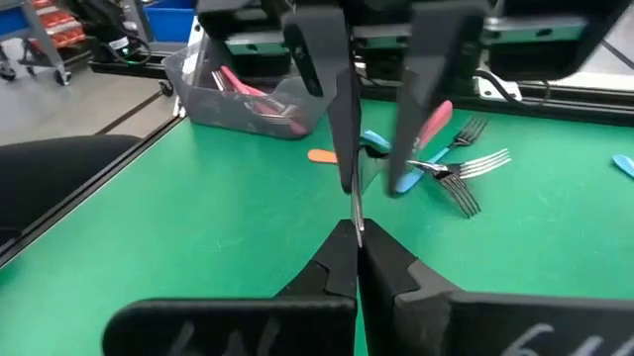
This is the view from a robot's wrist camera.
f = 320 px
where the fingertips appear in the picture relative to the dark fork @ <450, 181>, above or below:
below
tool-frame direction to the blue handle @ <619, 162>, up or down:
down
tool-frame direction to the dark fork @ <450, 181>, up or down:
down
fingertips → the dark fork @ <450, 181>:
0.231 m
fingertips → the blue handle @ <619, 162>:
0.382 m
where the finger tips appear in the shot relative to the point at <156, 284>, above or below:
above
